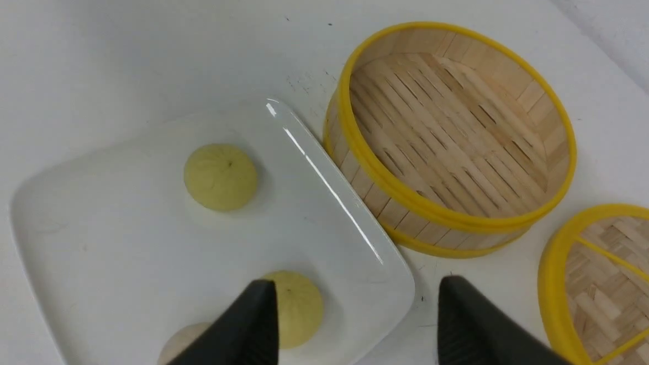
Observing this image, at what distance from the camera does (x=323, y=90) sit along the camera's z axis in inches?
19.71

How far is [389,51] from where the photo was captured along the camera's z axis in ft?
1.619

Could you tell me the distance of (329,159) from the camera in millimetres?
433

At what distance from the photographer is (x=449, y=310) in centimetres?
10.6

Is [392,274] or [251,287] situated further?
[392,274]

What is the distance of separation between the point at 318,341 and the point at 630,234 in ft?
1.023

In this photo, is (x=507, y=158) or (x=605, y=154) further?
(x=605, y=154)

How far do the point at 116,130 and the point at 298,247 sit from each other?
0.593 feet

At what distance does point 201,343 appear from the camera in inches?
3.40

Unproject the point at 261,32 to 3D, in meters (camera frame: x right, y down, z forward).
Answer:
(-0.065, -0.156, 0.522)

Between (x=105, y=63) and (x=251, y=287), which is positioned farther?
(x=105, y=63)

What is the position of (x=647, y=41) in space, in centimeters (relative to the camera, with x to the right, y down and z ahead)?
(38.8, -17.0, 59.6)

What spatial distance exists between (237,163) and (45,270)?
0.493 feet

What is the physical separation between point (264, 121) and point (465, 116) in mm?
195

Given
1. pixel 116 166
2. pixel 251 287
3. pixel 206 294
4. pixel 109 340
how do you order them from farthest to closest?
pixel 116 166 → pixel 206 294 → pixel 109 340 → pixel 251 287

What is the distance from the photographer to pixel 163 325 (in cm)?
35.0

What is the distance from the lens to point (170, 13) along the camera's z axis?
0.506 meters

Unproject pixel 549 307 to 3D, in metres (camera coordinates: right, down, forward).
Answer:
(0.187, 0.104, 0.415)

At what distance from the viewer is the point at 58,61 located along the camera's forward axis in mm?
446

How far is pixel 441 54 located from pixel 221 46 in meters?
0.223

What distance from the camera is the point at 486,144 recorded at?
474 millimetres

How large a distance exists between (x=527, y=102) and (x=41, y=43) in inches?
18.09

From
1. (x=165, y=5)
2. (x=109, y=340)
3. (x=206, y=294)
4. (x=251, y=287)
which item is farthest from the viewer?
(x=165, y=5)
